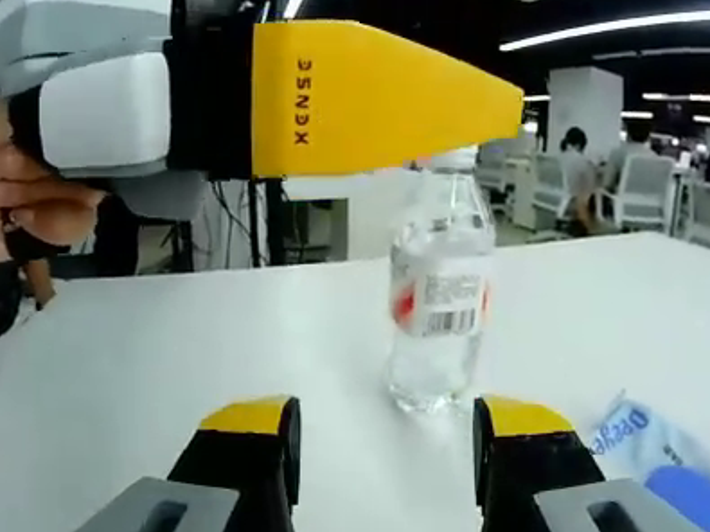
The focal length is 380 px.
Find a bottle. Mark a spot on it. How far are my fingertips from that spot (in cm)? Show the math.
Where the fingertips would meet: at (412, 388), depth ≈ 12.8 cm
Bottle: at (443, 234), depth ≈ 20.1 cm
Ahead = object depth - fingertip depth = 20.1 - 12.8 = 7.3 cm
Right of the fingertips ≈ 2.2 cm
Down from the fingertips ≈ -5.4 cm
Straight-line distance = sqrt(ahead^2 + right^2 + down^2) = sqrt(7.3^2 + 2.2^2 + (-5.4)^2) = 9.3 cm
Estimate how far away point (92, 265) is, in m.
1.436
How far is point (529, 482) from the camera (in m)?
0.063
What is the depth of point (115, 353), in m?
0.273
